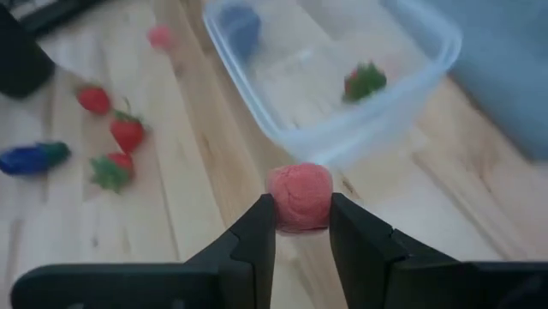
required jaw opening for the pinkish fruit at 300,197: 0.02 meters
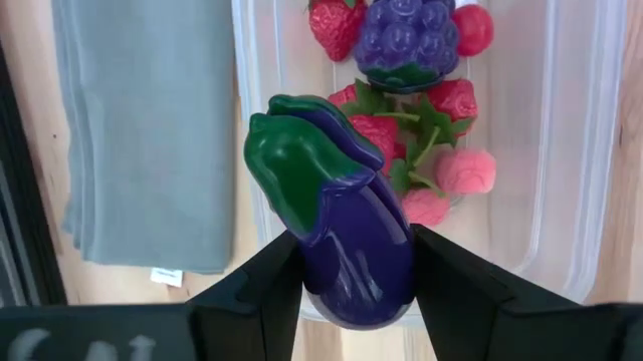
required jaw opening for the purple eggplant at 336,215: 0.03 meters
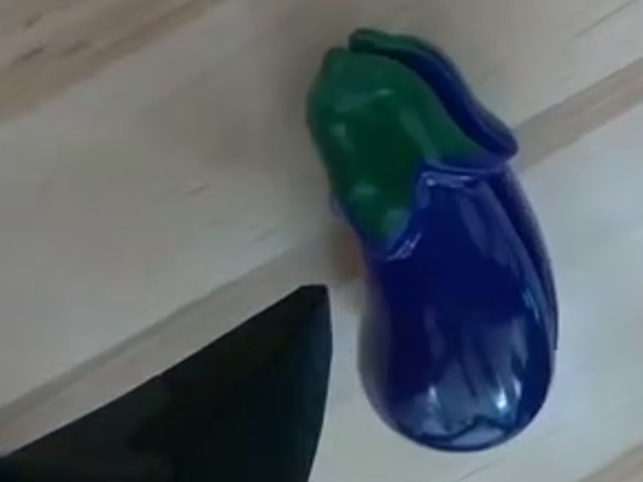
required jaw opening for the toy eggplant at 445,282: 0.03 meters
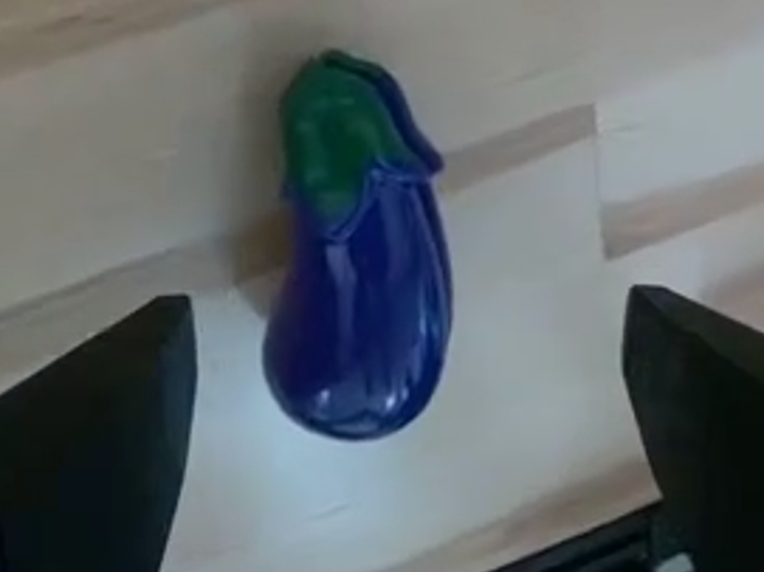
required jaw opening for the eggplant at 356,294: 0.03 meters
